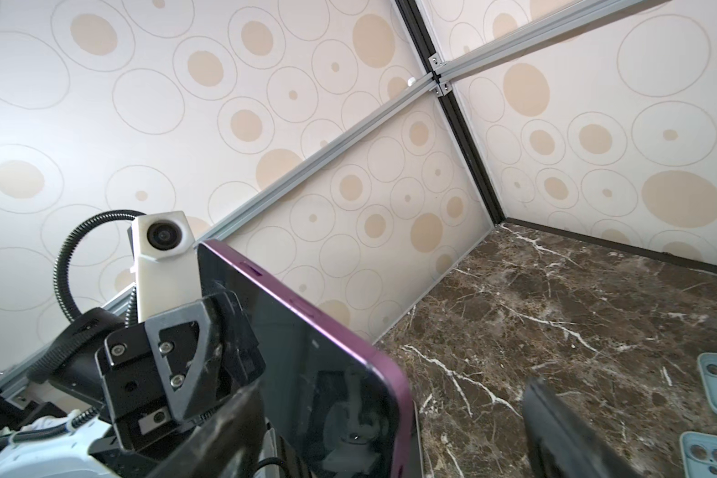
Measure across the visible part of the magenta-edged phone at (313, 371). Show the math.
Actual span ≈ 14.2 cm
Edge pixels: (201, 243), (404, 475)
Span in pixels = √((404 − 201)² + (475 − 243)²) = 308 px
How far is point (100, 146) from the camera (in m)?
0.53
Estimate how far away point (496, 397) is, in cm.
51.1
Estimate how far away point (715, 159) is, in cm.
43.1
